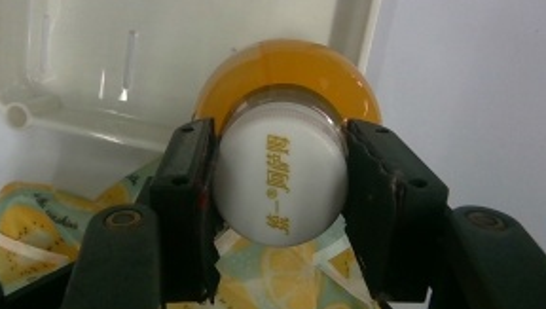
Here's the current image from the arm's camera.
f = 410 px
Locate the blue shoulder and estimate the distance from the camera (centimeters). not in the image
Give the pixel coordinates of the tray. (76, 6)
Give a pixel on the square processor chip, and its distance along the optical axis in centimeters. no square processor chip in this image
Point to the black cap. not in the image
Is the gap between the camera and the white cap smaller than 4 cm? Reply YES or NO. NO
